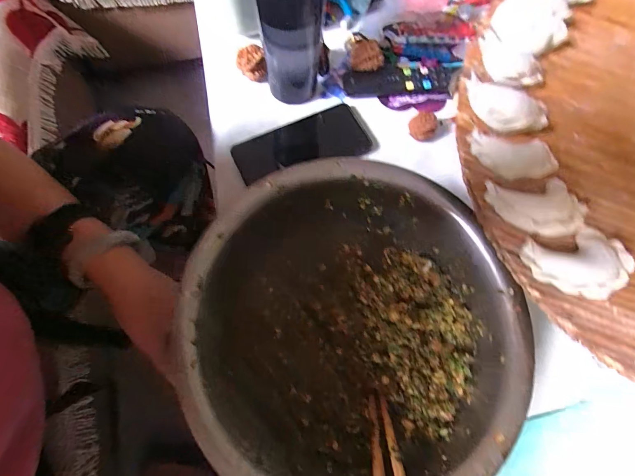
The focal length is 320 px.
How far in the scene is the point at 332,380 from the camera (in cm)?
29.3

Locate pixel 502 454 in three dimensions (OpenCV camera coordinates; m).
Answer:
(0.127, 0.148, 0.217)

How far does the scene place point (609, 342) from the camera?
20.1 cm

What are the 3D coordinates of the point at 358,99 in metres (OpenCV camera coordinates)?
(0.055, -0.187, 0.426)

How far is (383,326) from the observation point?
28.4 centimetres

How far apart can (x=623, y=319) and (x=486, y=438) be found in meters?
0.120

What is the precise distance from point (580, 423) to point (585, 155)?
26.4 centimetres

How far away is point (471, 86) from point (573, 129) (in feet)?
0.287

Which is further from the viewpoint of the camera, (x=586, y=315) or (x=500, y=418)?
(x=500, y=418)

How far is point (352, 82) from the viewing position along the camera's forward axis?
426mm

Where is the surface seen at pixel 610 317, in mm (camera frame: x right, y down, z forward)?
(190, 51, 206)

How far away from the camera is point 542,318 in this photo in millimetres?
345

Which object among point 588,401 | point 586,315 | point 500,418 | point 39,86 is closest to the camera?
point 586,315

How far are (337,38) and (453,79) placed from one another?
0.896 ft

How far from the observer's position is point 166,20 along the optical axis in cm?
85.4

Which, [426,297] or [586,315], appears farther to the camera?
[426,297]

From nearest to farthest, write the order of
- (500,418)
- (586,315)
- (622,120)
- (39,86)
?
(586,315) < (500,418) < (622,120) < (39,86)

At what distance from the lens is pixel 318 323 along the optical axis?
30.7cm

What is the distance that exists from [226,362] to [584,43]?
430mm

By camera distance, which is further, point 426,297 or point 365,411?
point 426,297

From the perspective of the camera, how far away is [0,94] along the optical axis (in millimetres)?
574

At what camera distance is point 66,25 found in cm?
77.9

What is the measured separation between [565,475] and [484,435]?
152 millimetres
